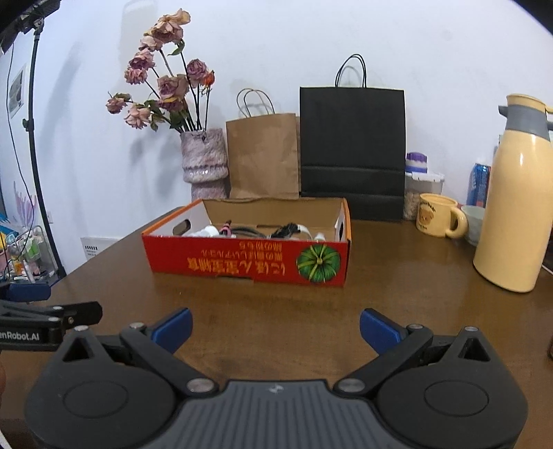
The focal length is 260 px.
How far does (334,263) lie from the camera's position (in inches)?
13.04

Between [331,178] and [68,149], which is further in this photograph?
[68,149]

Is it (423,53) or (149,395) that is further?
(423,53)

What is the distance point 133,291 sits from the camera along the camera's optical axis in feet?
1.173

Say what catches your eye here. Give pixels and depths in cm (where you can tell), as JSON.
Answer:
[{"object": "black bag", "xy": [352, 152], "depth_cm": 55.1}, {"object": "mug", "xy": [437, 219], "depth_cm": 47.9}, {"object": "brown bag", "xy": [262, 155], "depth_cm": 65.3}, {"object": "dark cable", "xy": [284, 229]}, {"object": "cream flask", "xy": [515, 217]}]

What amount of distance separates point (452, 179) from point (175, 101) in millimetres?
776

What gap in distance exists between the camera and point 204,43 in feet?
1.933

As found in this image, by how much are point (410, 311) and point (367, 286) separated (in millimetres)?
77

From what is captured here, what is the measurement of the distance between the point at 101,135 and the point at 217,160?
63.9 cm

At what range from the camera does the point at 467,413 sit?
0.036m

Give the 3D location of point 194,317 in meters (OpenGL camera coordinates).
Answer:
(-0.104, -0.085, -0.301)

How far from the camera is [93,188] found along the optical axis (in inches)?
36.78

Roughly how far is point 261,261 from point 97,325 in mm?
252

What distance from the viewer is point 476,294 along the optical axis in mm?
294

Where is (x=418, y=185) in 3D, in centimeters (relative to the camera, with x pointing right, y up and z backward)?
(34.0, 15.4, -54.4)

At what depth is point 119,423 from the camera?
36 millimetres

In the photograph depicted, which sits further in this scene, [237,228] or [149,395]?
[237,228]

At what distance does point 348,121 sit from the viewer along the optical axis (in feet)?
1.724
